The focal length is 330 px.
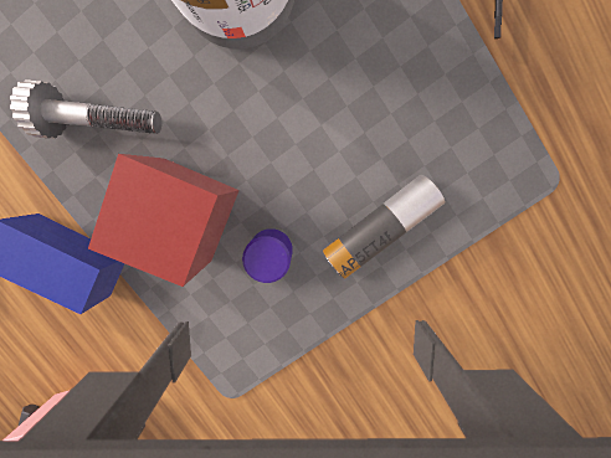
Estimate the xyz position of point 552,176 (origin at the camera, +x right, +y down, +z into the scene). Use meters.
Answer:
(0.144, -0.031, 0.193)

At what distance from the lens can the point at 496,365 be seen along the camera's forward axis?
21.5 centimetres

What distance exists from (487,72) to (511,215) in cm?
8.3

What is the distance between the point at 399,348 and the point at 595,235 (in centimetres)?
13.7

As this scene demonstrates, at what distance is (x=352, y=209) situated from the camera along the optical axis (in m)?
0.197

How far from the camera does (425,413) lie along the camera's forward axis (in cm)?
22.2

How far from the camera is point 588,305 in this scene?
20.8cm

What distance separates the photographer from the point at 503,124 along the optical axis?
0.188 meters

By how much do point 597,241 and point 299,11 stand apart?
0.222m

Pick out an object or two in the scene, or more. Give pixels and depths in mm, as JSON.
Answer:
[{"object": "battery", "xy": [384, 226], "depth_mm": 178}, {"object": "cube", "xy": [162, 217], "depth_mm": 151}, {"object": "cylinder", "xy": [267, 256], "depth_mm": 175}, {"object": "bolt", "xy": [49, 112], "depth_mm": 170}, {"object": "block", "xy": [51, 261], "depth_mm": 175}]

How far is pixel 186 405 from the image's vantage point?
0.222 meters

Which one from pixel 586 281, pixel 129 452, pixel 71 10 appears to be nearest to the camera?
pixel 129 452

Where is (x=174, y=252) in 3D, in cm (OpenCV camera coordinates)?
(-6.1, 1.1, 15.4)

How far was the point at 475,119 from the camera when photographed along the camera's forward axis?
0.188 meters

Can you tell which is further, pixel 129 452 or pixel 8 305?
pixel 8 305

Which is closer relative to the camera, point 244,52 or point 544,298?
point 244,52

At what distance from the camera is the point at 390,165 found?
7.59 inches

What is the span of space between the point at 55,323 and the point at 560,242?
32.3 cm
